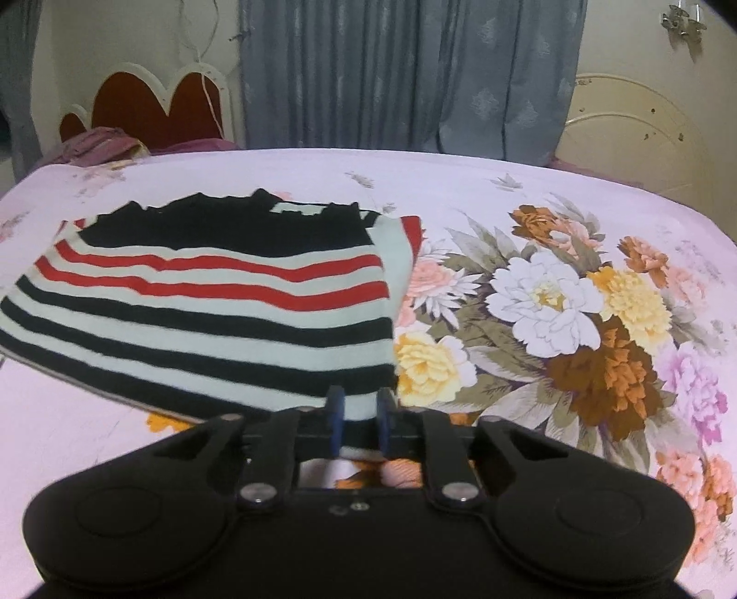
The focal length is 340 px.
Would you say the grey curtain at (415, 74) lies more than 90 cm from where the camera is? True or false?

True

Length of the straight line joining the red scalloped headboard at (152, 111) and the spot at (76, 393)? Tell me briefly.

Around 185.9 cm.

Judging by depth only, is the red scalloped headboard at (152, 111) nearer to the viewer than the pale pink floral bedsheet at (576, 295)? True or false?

False

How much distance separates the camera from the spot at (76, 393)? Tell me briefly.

19.3 cm or so.

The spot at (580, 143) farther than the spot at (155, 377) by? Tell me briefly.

Just about 101.7 cm.

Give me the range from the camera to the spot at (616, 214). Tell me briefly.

Somewhere near 41.4 cm.

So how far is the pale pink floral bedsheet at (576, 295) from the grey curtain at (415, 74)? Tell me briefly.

About 130.8 cm, straight-line.

